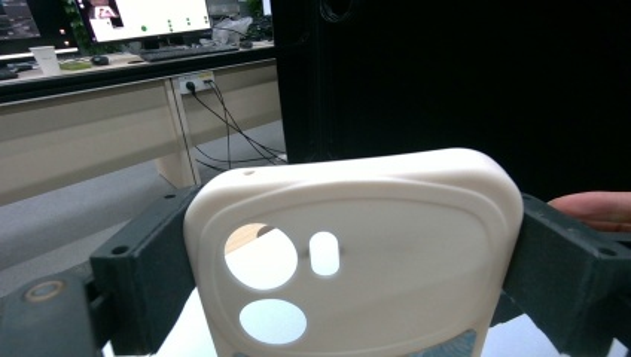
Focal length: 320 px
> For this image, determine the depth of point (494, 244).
about 7.8 centimeters
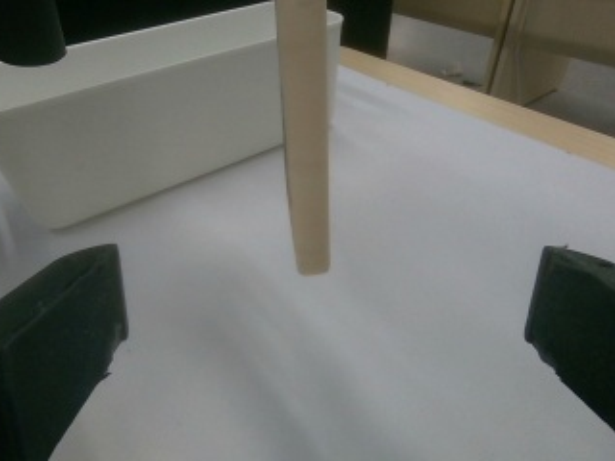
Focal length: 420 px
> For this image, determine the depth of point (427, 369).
about 20.7 centimeters
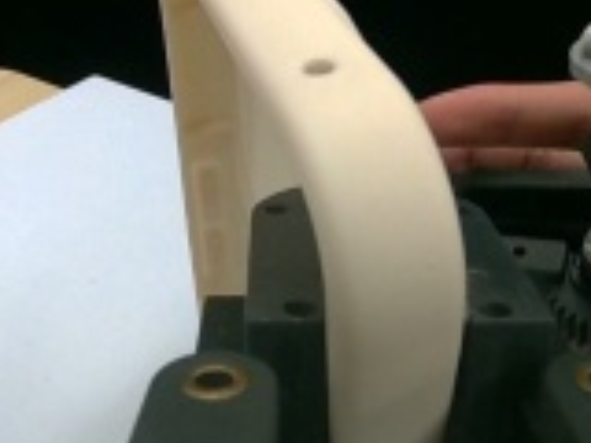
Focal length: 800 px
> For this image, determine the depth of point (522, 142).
about 22.4 centimeters
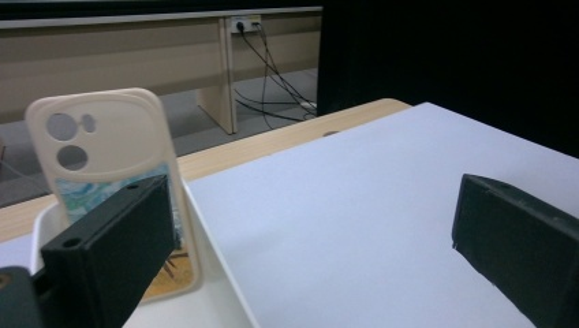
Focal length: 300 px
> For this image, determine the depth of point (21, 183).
about 145.1 centimeters
